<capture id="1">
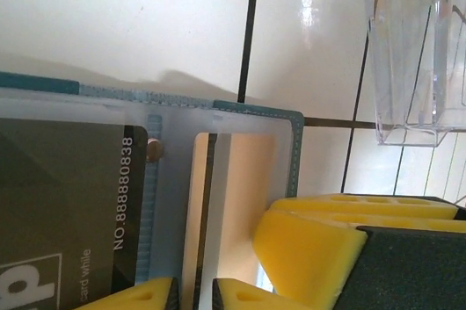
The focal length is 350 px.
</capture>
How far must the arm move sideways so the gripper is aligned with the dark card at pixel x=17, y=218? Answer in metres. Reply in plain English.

Laterally, the dark card at pixel x=17, y=218 lies away from the gripper tips by 0.034 m to the left.

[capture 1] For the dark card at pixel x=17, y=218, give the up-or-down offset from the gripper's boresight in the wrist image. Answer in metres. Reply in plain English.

Viewed through the wrist-mounted camera, the dark card at pixel x=17, y=218 is displaced vertically from the gripper's boresight by 0.034 m up.

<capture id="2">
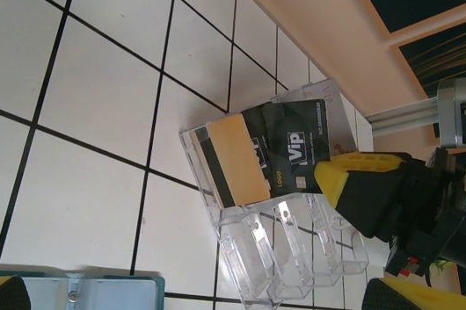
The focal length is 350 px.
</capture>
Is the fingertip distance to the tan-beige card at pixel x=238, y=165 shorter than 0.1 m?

no

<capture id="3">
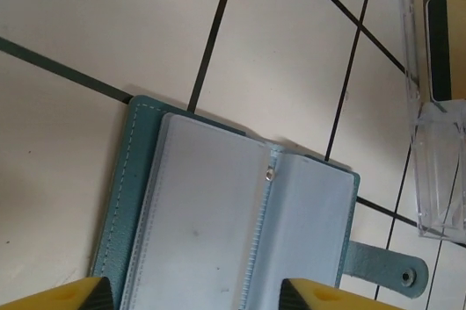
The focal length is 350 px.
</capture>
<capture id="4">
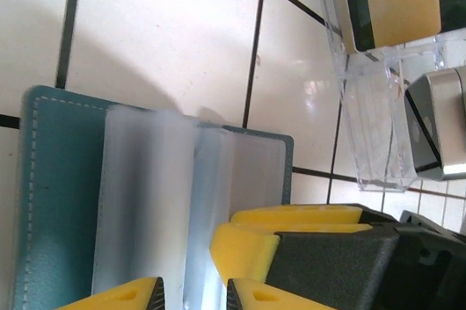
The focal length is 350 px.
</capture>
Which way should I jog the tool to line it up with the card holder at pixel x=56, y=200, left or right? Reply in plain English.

The lateral correction needed for the card holder at pixel x=56, y=200 is to the left.

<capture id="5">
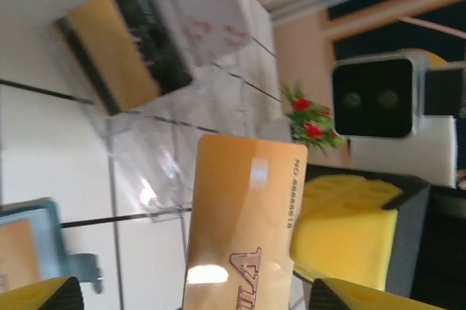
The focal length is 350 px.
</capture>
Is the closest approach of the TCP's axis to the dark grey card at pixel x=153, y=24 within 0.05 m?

no

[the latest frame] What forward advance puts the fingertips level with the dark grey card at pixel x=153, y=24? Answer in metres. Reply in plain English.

The forward distance from the fingertips along the approach axis to the dark grey card at pixel x=153, y=24 is 0.216 m.

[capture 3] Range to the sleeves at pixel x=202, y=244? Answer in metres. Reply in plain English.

Relative to the camera, the sleeves at pixel x=202, y=244 sit at a depth of 0.142 m.

